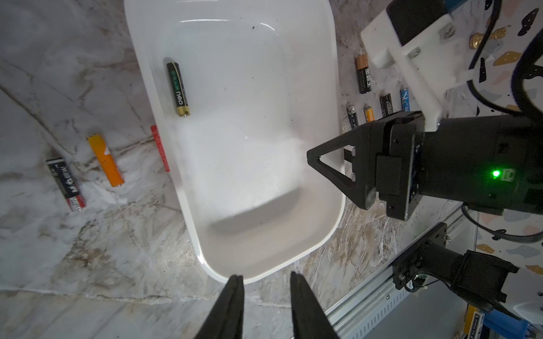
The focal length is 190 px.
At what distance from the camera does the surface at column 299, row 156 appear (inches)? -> 10.1 in.
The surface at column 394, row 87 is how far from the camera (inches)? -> 12.9 in.
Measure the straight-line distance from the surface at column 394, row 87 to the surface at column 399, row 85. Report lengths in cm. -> 1.5 cm.
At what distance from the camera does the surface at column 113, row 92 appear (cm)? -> 16.6 cm.
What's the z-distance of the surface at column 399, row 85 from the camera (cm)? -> 33.2 cm.
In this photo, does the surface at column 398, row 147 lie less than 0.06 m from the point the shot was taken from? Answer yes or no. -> No.
